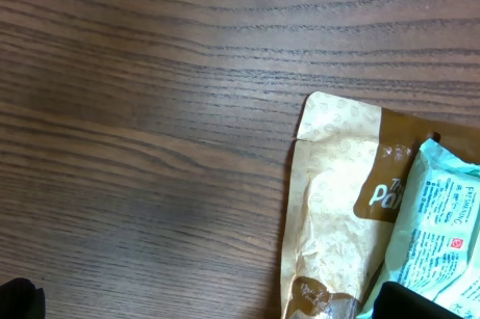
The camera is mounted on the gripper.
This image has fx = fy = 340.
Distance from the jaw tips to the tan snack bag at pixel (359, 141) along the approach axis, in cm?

About 10.7 centimetres.

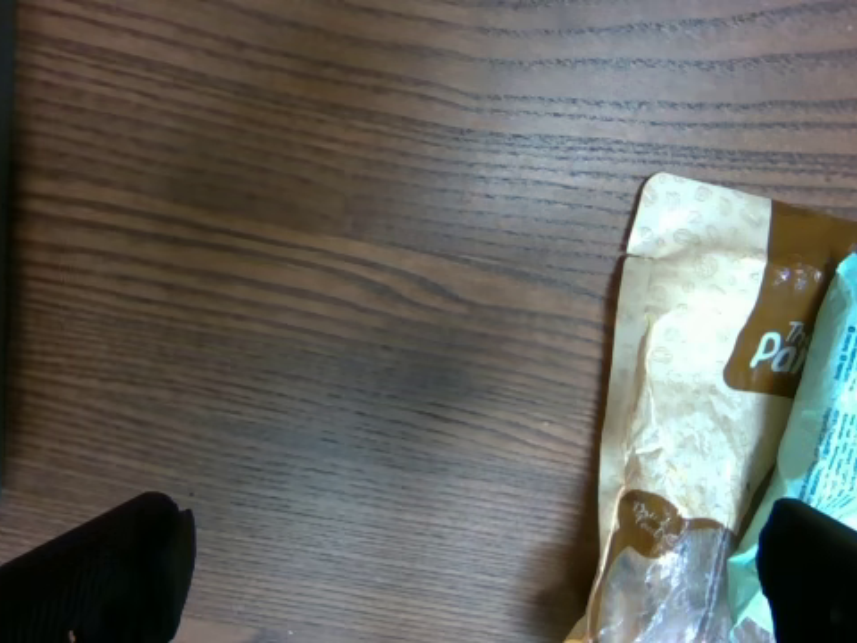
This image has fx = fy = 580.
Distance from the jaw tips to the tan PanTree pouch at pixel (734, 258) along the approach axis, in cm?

About 10.7 centimetres.

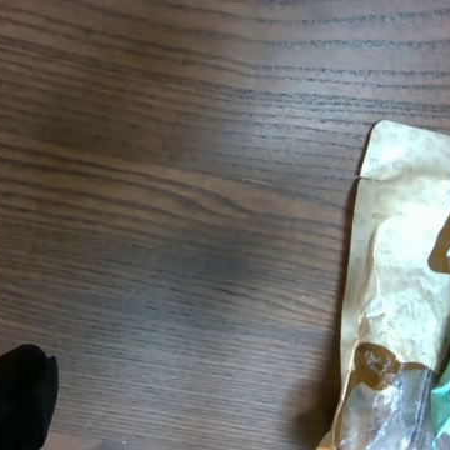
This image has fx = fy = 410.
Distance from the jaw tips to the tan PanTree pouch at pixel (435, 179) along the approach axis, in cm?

About 10.7 centimetres.

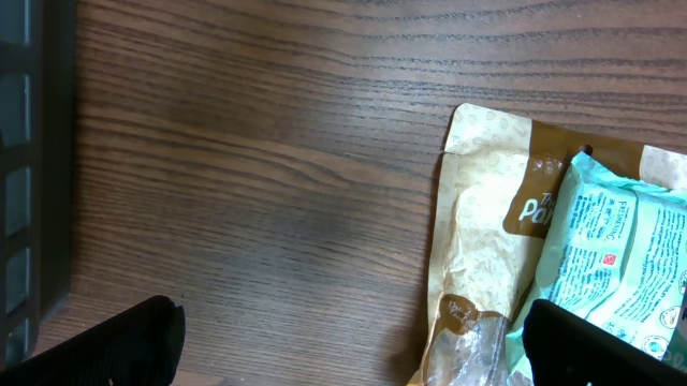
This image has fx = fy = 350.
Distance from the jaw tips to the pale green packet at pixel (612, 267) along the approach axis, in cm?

About 7.0 centimetres.

